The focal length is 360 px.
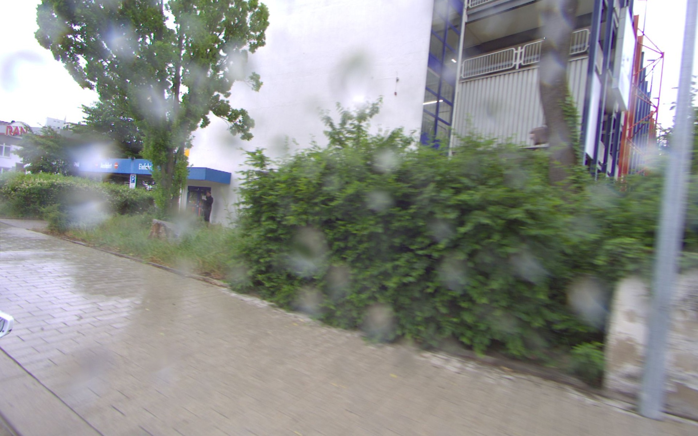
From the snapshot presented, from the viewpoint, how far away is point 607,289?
364 cm

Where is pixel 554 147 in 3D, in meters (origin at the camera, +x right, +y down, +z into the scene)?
(2.20, -0.83, 3.86)

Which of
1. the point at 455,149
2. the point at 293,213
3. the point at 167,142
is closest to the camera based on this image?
the point at 455,149

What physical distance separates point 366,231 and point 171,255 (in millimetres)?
4769

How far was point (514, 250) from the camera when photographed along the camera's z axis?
366cm

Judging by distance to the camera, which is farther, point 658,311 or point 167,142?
point 167,142

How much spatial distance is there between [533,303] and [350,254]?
219 cm

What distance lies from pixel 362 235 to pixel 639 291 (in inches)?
114

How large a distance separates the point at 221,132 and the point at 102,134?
19.0 m

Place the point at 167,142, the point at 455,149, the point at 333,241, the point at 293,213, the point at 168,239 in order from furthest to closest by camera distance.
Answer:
the point at 167,142 → the point at 168,239 → the point at 293,213 → the point at 333,241 → the point at 455,149

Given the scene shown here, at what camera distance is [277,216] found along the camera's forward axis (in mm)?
5462

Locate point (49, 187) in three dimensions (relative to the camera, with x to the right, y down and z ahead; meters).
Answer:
(-11.17, -1.44, 13.31)

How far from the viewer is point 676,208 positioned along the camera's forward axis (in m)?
3.10

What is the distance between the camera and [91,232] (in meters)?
9.72

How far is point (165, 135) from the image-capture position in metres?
11.5

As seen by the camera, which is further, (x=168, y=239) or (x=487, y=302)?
(x=168, y=239)

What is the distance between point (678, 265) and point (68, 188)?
17.5 m

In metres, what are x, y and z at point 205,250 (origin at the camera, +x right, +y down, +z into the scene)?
(-2.96, 0.44, 7.32)

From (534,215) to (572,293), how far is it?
1879 millimetres

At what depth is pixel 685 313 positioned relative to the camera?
323cm

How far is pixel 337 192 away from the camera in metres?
4.90

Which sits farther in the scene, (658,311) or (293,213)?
(293,213)

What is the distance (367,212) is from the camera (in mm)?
4717
